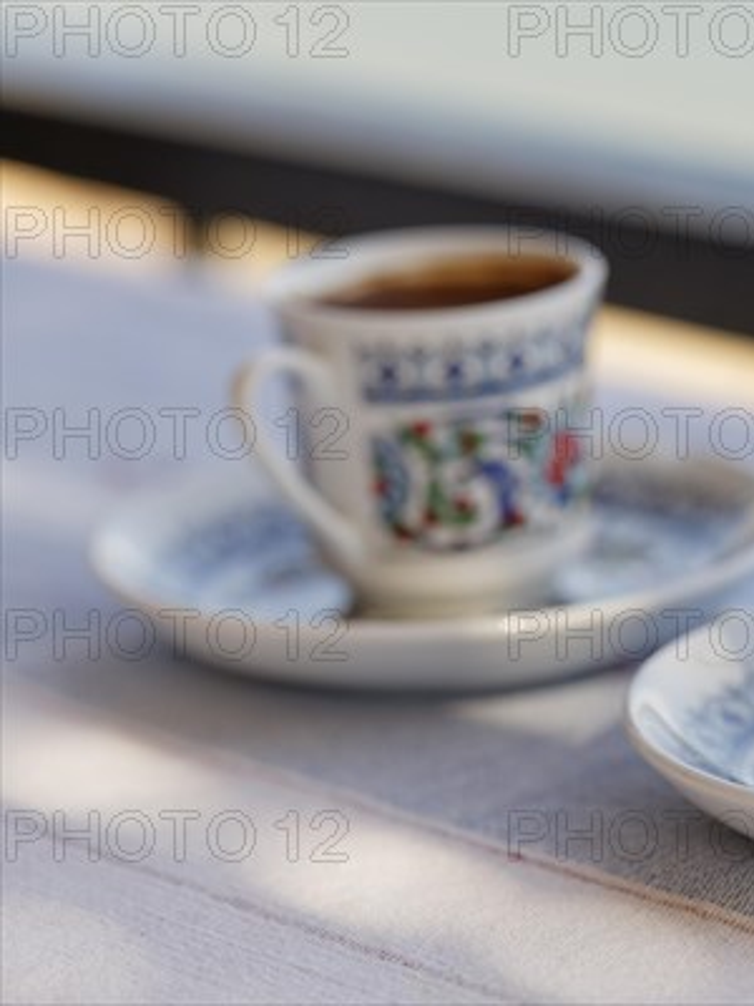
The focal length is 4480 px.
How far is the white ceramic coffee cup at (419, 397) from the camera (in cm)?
82.0
